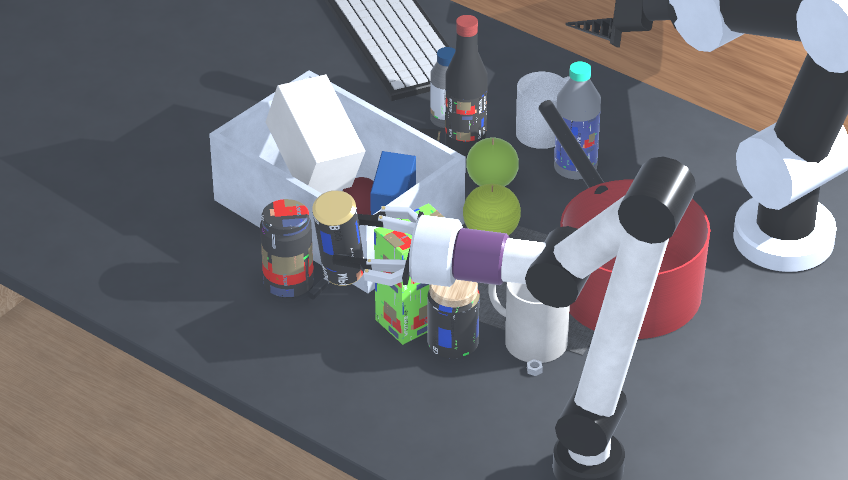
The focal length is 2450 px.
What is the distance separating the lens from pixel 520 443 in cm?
313.4

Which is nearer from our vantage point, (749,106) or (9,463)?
(749,106)

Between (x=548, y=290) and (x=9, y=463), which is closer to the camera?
(x=548, y=290)

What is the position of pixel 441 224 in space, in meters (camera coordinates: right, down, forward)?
(0.021, -0.019, 2.973)

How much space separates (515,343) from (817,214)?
19.61 inches

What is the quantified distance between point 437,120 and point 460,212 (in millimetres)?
235

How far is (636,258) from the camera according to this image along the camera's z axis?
2.811 meters

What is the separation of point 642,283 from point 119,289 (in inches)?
33.47

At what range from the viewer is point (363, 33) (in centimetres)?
378.6

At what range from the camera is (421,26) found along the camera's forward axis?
3.802 meters

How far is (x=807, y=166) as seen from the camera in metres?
3.282

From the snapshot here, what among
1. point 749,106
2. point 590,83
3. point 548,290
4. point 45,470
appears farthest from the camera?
point 45,470

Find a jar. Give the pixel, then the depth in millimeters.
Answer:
(287, 248), 3281 millimeters

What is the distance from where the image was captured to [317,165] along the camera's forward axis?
333.1cm

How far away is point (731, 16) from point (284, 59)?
75.3 centimetres

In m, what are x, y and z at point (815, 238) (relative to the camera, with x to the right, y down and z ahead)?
(0.540, -0.002, 3.386)

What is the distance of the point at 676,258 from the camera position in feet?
11.153

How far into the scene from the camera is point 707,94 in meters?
3.729
